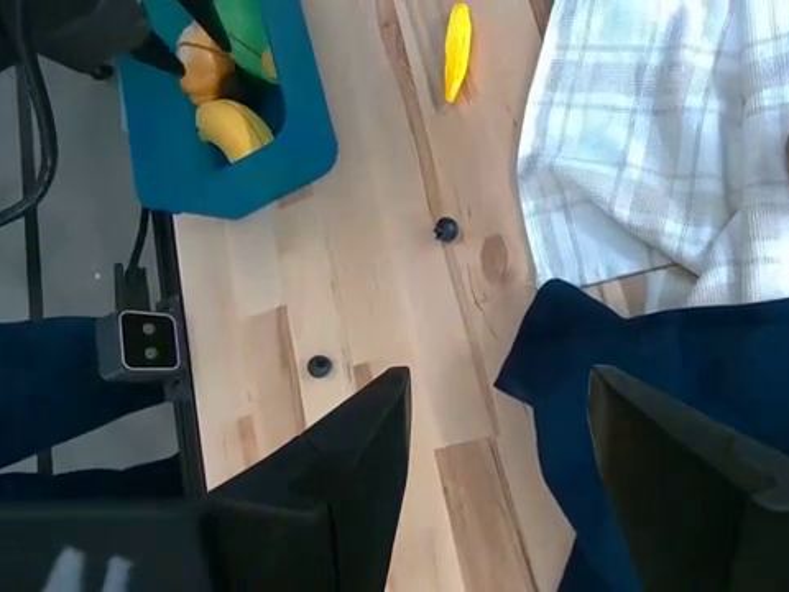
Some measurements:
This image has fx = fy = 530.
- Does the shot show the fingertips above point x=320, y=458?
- yes
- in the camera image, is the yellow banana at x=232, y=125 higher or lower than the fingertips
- higher
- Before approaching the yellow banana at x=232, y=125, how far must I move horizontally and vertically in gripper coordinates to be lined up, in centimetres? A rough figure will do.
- left by 17 centimetres, then up by 4 centimetres
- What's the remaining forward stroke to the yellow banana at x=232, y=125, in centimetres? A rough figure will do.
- about 29 centimetres
